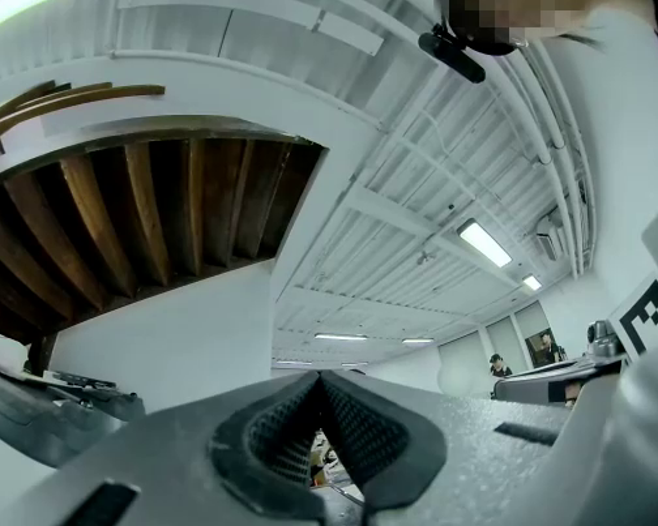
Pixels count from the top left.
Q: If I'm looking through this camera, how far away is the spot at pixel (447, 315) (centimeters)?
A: approx. 427.7 centimeters
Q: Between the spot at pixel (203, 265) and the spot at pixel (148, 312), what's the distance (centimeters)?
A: approx. 60.7 centimeters
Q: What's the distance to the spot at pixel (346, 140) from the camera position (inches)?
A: approx. 40.8 inches
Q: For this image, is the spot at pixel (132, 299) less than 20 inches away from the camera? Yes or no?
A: no
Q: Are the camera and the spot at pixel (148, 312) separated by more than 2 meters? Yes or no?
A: no
